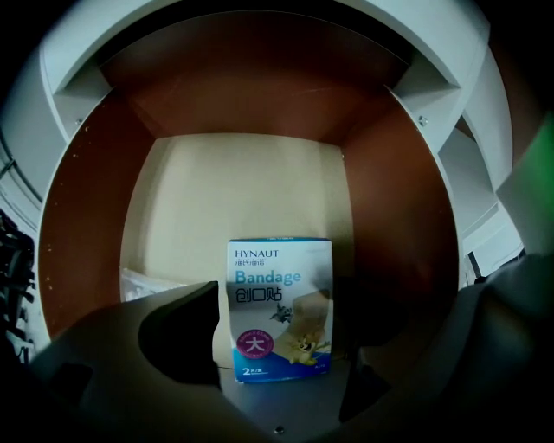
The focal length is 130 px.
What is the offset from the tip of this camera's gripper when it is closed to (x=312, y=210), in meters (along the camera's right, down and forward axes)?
(0.029, -0.064, 0.029)

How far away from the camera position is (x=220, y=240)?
119mm

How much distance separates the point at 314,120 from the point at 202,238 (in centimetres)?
18.4

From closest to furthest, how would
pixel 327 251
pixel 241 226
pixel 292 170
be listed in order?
pixel 327 251
pixel 241 226
pixel 292 170

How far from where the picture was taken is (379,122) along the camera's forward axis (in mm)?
91

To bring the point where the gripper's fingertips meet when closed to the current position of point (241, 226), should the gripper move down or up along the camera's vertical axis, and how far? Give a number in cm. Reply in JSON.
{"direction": "up", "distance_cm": 4.7}

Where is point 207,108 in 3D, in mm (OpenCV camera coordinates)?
(-81, -128, 111)

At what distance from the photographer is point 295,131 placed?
0.151 m

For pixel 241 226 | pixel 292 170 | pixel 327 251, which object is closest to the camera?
pixel 327 251

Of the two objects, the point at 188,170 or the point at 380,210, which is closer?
the point at 380,210

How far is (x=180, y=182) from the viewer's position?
0.416 ft

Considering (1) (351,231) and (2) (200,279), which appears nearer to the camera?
(2) (200,279)

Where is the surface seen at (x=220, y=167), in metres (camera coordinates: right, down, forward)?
(-0.066, -0.061, 0.137)

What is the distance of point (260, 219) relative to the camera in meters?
0.129

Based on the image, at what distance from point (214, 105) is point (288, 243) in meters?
0.166

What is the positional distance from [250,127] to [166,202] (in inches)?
5.36

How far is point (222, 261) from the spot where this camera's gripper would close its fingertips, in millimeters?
62

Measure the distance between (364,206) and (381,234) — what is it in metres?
0.036

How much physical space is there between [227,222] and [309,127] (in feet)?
0.501

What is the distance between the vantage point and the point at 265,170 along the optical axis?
14.3 cm

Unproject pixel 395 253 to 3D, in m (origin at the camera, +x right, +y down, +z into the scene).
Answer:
(0.097, 0.028, 0.085)

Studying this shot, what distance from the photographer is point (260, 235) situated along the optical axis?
125 mm

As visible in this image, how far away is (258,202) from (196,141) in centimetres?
12.3

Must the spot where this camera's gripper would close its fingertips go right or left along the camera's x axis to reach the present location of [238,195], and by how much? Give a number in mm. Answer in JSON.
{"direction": "left", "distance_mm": 49}

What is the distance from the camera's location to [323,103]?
0.109 meters

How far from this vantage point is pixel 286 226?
0.131 m

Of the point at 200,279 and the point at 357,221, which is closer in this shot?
the point at 200,279
